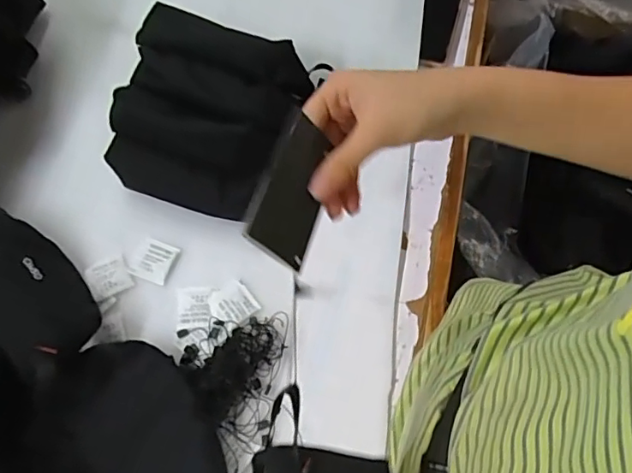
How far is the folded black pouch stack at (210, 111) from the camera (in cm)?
57.2
